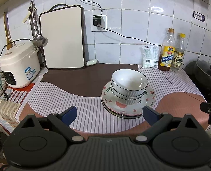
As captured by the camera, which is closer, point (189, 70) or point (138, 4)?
point (138, 4)

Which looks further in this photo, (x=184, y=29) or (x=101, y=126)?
(x=184, y=29)

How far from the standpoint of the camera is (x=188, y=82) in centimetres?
51.3

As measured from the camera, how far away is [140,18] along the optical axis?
18.97 inches

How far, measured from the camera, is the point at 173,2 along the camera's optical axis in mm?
383

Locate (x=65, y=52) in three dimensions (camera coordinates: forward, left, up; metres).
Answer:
(0.576, 0.230, 0.184)

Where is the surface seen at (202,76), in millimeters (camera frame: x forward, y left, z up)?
(442, -558, 50)

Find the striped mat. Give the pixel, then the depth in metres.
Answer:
(52, 99), 0.453 metres

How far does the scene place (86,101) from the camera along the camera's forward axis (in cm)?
44.6

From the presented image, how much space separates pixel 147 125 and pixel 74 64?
0.50 metres

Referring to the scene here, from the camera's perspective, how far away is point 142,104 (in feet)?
1.29

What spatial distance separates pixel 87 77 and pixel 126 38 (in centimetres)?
30.9

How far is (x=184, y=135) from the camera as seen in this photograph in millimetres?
53

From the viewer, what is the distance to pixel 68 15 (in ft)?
1.50

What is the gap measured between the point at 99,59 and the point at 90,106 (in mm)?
341

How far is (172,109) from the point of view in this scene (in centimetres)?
38.7

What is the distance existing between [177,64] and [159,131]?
0.67 metres

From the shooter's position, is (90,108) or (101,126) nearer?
(101,126)
